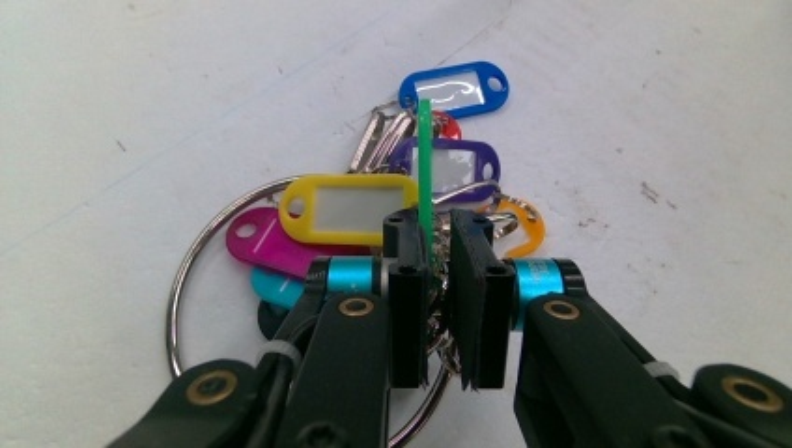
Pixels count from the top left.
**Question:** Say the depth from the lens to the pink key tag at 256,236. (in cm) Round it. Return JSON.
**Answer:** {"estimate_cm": 12}

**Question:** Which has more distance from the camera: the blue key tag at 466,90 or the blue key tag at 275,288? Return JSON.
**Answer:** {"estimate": "blue key tag at 466,90"}

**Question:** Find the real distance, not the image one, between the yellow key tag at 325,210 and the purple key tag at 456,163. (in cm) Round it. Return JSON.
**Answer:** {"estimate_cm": 5}

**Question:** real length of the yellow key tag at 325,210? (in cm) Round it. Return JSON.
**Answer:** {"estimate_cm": 4}

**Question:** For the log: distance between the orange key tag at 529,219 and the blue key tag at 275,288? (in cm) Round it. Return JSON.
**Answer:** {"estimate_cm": 9}

